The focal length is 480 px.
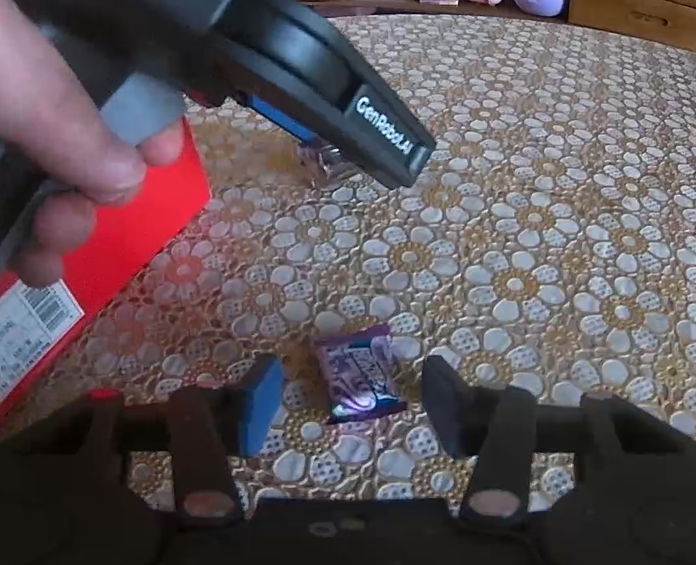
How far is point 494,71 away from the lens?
334 mm

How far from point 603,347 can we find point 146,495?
18.0cm

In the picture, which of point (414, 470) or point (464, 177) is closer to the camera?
point (414, 470)

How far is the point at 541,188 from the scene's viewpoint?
0.779ft

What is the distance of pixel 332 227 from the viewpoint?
235 millimetres

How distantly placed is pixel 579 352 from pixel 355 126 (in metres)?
0.13

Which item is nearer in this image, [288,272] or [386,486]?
[386,486]

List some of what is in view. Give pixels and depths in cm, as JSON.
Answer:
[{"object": "red box", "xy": [150, 225], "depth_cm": 22.7}, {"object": "purple snack packet", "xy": [361, 380], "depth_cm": 16.3}]

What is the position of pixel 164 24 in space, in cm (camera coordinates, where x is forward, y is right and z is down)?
(7.2, -3.2, -4.4)

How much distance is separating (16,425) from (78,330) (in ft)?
0.18

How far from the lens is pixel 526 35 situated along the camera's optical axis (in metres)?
0.38

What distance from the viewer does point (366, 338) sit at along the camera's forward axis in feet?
0.59

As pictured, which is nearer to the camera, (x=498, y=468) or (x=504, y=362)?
(x=498, y=468)

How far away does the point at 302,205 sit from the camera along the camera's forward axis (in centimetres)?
24.9

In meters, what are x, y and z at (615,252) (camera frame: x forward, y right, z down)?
(0.202, 0.124, -0.012)

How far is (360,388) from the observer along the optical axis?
161mm

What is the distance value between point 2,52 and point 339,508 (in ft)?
0.29

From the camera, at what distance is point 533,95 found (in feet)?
0.99
